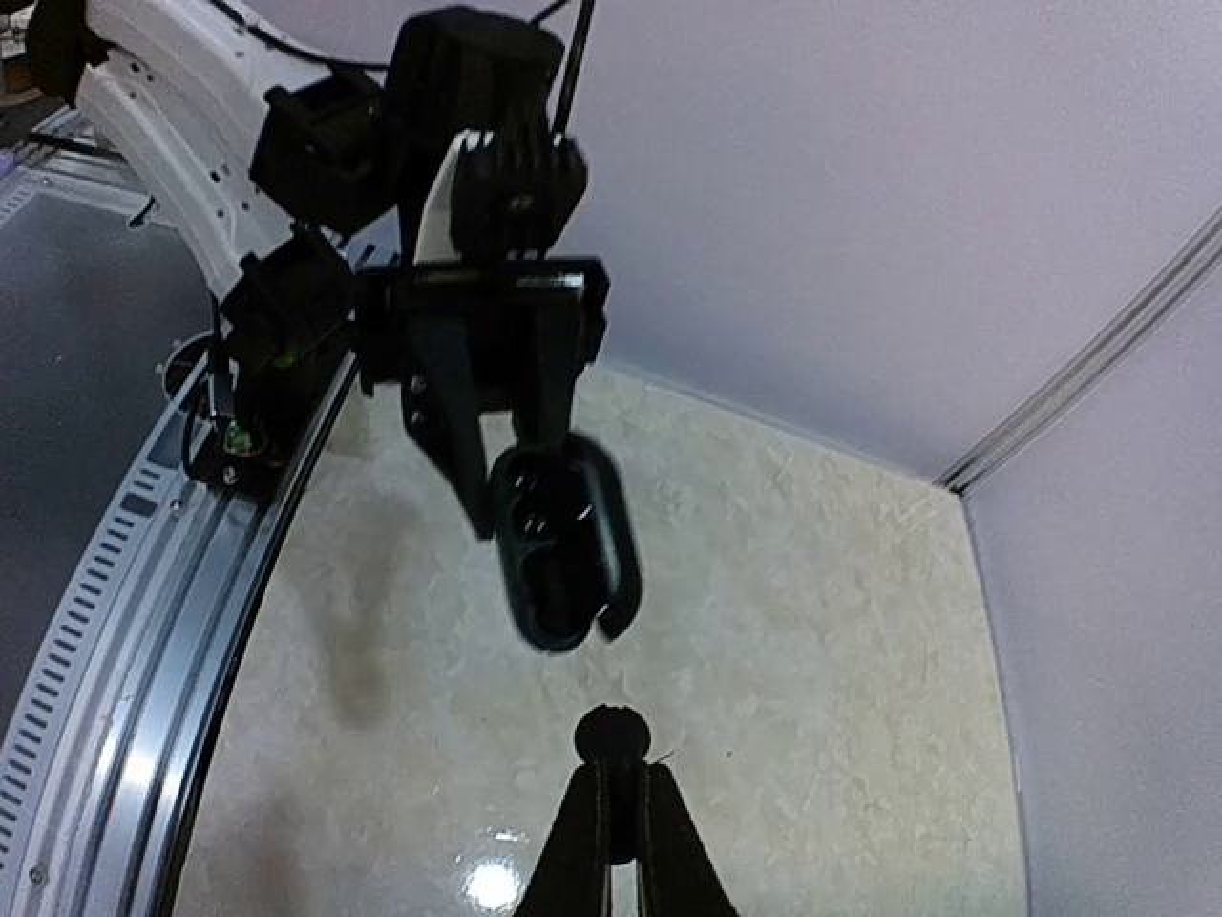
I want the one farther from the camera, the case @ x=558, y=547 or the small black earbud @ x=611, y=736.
The case
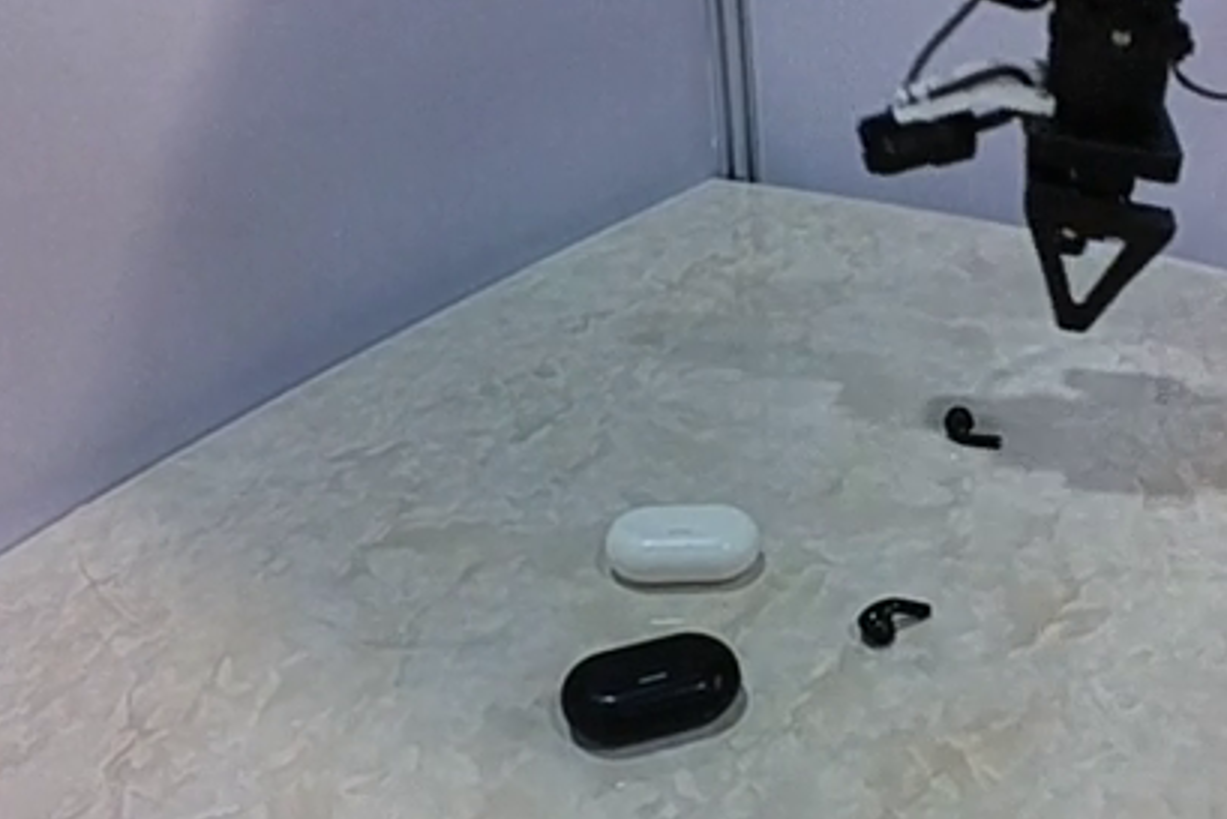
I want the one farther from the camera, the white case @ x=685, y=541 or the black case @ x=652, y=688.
The white case
